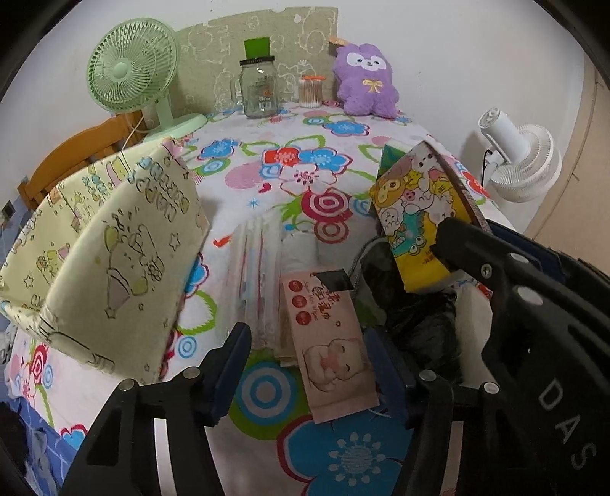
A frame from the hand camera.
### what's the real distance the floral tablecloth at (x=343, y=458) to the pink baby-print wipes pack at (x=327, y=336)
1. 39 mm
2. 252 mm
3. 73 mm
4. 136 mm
3. 73 mm

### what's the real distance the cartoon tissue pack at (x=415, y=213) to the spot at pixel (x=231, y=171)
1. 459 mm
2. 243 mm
2. 243 mm

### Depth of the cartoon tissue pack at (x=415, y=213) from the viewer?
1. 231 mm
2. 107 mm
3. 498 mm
2. 107 mm

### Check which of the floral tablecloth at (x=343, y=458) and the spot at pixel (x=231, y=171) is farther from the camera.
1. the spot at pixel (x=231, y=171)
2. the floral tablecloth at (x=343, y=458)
1. the spot at pixel (x=231, y=171)

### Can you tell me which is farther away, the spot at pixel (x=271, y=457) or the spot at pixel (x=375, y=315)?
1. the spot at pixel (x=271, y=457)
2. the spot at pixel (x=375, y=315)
2. the spot at pixel (x=375, y=315)

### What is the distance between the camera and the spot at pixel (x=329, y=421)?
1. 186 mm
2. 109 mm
2. 109 mm

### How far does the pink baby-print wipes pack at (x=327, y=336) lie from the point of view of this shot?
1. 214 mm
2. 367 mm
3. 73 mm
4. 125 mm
4. 125 mm

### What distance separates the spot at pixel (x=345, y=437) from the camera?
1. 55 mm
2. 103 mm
2. 103 mm

